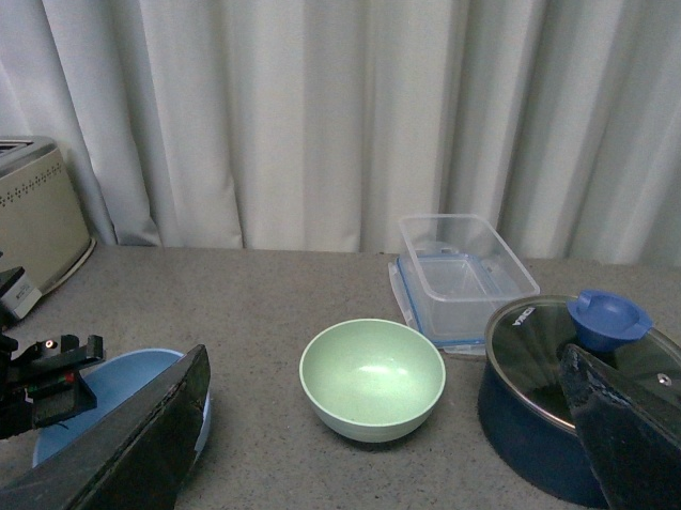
**Question:** Depth estimate for pixel (597, 87), please. In m, please. Answer in a sentence.
**Answer:** In camera coordinates, pixel (597, 87) has a depth of 0.549 m.

**Question:** Could you tell me how far apart pixel (428, 389) and pixel (269, 252) really are, in m? Answer in a sentence.
**Answer:** The actual distance between pixel (428, 389) and pixel (269, 252) is close to 0.385 m.

**Question:** Determine whether pixel (428, 389) or pixel (6, 279) is closer to the camera. Answer in a sentence.
**Answer:** Of pixel (6, 279) and pixel (428, 389), the one nearer the lens is pixel (6, 279).

**Question:** Looking at this photo, what's the depth of pixel (242, 66), in m? Answer in a sentence.
**Answer:** Seen from the camera, pixel (242, 66) lies at a depth of 0.567 m.

**Question:** From where this photo was taken, how far away is pixel (269, 252), in m? Answer in a sentence.
**Answer:** Pixel (269, 252) lies at roughly 0.704 m from the camera.

